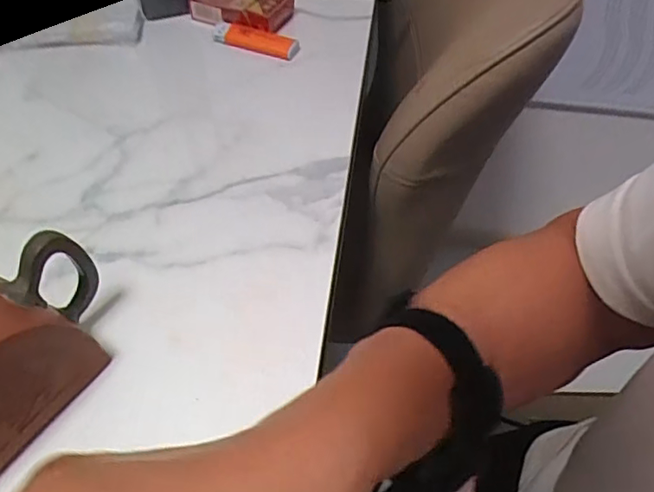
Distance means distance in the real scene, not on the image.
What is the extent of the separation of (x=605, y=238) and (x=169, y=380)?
245 millimetres

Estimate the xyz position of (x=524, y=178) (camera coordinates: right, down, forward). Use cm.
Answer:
(40.5, -13.9, 114.9)

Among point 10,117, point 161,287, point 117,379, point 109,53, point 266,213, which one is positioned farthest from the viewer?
point 109,53

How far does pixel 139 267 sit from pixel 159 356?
2.70 inches

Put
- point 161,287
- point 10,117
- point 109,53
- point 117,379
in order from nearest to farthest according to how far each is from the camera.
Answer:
point 117,379, point 161,287, point 10,117, point 109,53

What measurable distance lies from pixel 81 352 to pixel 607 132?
1022 millimetres

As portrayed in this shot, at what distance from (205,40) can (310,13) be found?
108 millimetres

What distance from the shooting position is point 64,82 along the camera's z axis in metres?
0.488

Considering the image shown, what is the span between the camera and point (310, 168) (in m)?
0.429

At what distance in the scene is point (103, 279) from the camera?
35.4 cm

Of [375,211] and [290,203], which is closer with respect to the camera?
[290,203]

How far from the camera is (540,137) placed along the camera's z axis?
1046mm

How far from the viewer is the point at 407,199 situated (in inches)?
21.31

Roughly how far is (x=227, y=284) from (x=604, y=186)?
3.310 ft

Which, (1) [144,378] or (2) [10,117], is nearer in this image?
(1) [144,378]

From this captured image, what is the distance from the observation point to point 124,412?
0.303m

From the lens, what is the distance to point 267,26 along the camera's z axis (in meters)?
0.522

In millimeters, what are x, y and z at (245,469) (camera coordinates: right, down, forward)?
(-27, 75, 188)

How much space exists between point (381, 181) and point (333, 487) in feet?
1.151

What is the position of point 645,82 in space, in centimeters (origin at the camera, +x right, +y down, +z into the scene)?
(55.8, -28.5, 98.2)

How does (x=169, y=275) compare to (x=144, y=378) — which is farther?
(x=169, y=275)

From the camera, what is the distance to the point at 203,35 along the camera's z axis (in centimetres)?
54.8

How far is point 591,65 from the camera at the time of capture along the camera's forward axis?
3.057 feet
